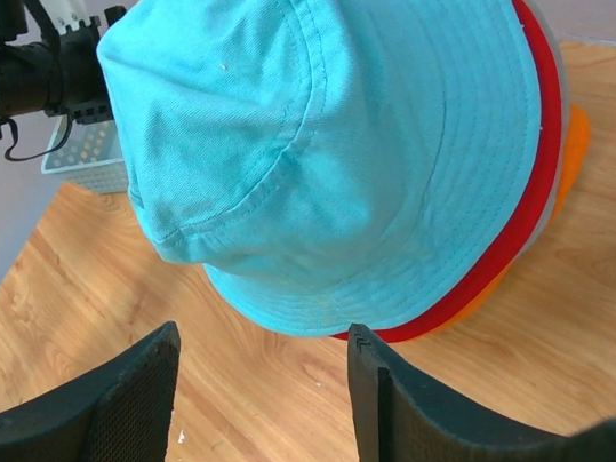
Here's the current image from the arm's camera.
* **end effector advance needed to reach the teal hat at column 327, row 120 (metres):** 0.076
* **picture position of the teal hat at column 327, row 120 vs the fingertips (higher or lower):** higher
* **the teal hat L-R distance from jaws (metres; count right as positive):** +0.021
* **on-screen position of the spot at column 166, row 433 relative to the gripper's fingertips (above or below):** below
